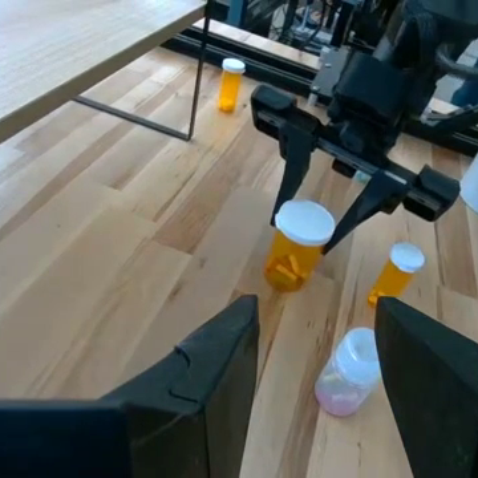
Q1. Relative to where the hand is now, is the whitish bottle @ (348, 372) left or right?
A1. right

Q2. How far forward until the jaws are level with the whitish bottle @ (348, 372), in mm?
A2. approximately 124 mm

